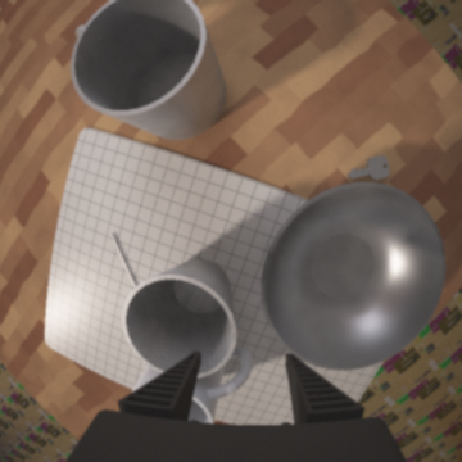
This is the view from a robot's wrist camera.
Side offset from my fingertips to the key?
11.8cm to the right

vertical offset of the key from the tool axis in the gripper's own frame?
12.2cm up

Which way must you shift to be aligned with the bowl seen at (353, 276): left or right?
right

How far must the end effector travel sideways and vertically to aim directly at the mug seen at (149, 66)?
9.1cm to the left, then 22.2cm up

